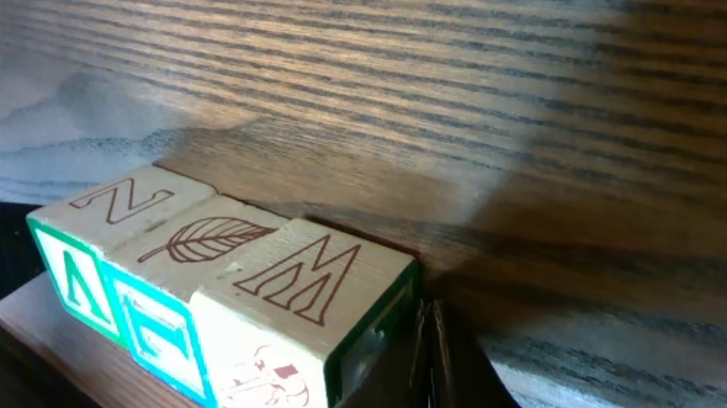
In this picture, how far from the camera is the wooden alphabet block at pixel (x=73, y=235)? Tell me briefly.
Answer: About 101 millimetres from the camera.
